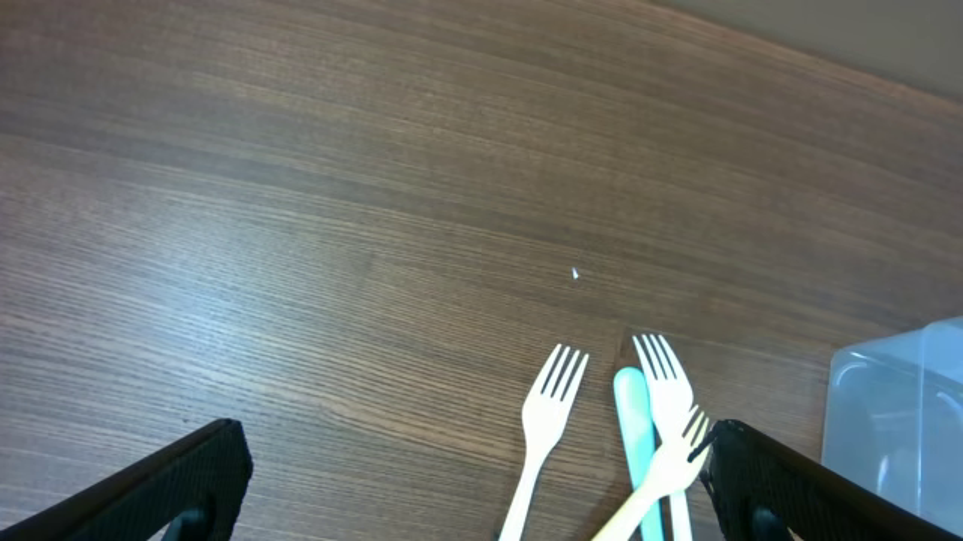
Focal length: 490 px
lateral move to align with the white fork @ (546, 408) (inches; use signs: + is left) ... -1.5
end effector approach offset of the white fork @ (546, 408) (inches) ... 6.0
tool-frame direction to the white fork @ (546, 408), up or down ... down
